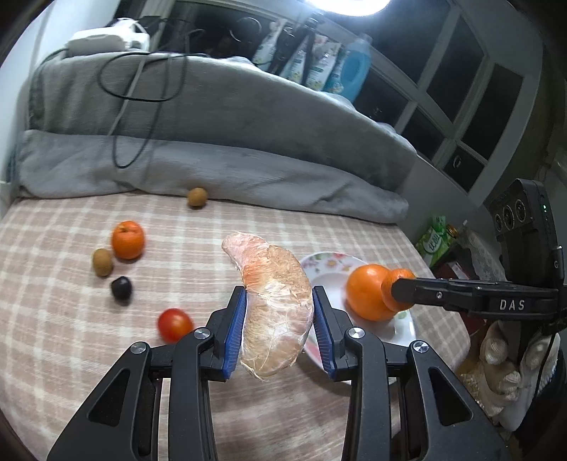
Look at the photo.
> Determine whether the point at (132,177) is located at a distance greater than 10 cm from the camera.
yep
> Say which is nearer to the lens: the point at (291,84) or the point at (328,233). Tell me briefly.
It looks like the point at (291,84) is nearer.
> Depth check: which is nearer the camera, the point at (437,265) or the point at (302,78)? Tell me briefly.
The point at (302,78), I think.
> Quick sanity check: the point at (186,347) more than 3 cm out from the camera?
yep
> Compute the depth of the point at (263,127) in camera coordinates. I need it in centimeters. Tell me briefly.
It's 31.7 cm away.
